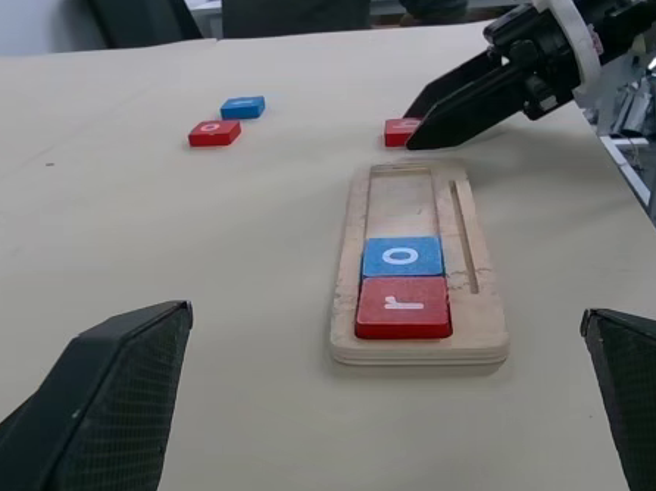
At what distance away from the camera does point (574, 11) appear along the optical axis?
0.965ft

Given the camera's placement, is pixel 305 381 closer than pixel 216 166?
Yes

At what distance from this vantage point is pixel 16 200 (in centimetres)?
35.3

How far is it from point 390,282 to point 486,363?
0.047 m

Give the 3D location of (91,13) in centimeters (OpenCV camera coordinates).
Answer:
(-38.7, -38.0, 98.3)

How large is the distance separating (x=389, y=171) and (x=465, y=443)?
0.610ft

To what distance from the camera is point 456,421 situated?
0.166m

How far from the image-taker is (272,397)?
183mm

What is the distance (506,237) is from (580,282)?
0.043 m

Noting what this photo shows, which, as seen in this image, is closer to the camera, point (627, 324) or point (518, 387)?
point (627, 324)

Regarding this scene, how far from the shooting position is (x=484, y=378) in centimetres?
18.0

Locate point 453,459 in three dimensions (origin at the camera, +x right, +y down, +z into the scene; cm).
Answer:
(3.4, 5.9, 15.3)

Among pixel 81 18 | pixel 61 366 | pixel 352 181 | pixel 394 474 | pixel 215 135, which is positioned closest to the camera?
pixel 61 366

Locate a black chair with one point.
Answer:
(141, 3)

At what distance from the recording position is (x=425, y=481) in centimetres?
14.7

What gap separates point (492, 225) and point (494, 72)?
0.331ft

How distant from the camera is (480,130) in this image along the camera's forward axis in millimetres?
334

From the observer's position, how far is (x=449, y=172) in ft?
0.990
